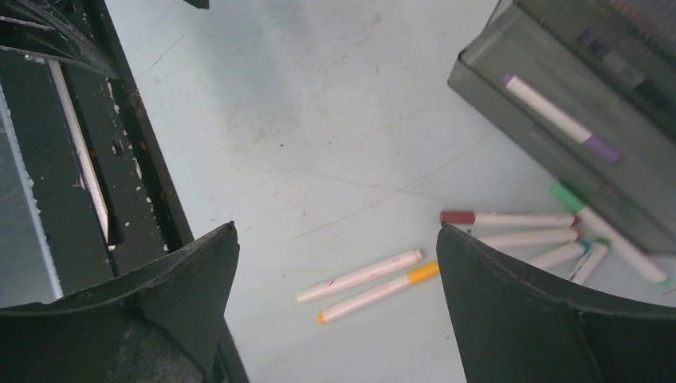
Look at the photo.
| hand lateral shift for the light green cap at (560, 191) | right 20.4cm |
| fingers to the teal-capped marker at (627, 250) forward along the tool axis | 6.6cm |
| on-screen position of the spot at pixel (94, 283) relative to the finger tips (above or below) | below |
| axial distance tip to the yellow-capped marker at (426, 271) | 5.9cm |
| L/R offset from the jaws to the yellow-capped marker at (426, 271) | right 8.0cm |
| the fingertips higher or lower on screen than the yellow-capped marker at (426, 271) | higher |
